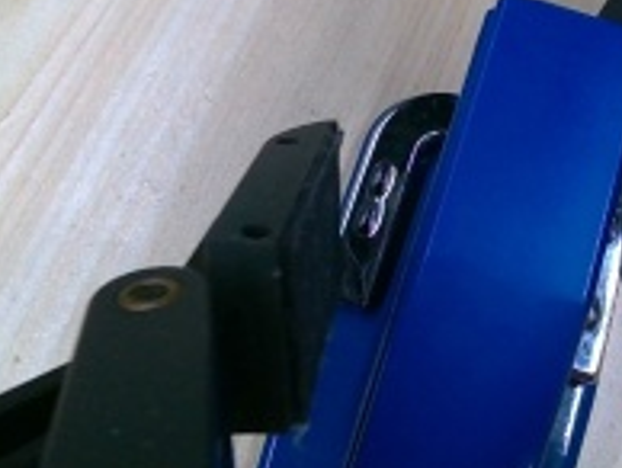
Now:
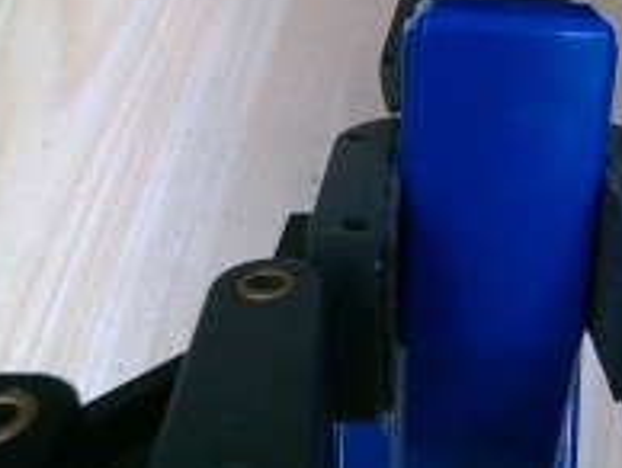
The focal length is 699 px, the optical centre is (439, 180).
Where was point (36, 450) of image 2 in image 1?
on the gripper
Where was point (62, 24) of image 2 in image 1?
out of view
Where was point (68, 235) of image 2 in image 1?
out of view
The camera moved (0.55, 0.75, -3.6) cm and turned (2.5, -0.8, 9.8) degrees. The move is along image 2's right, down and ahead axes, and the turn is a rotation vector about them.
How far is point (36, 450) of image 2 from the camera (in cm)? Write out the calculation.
In image 1: it moves with the camera, so can't triangulate
Depth by eye: about 5.4 cm
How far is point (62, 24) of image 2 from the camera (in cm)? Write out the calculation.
In image 1: out of view, so can't triangulate
Depth by eye: about 20.4 cm
